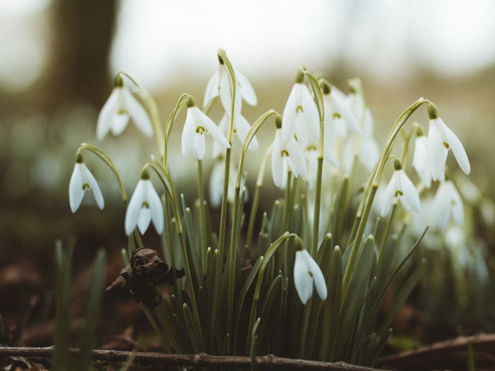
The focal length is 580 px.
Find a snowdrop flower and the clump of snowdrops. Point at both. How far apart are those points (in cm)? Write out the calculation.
Snowdrop flower: at (366, 137), depth ≈ 25.9 cm
Clump of snowdrops: at (290, 237), depth ≈ 23.3 cm
Offset across the image ≈ 5.5 cm
Depth offset = 25.9 - 23.3 = 2.6 cm
Straight-line distance = sqrt(offset across the image^2 + depth offset^2) = sqrt(5.5^2 + 2.6^2) = 6.1 cm
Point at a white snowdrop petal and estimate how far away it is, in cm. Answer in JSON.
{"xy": [436, 152], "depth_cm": 21.0}
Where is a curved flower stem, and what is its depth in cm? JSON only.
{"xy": [225, 191], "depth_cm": 22.1}
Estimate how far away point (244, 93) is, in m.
0.230
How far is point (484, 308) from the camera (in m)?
0.325
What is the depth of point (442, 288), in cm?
35.6
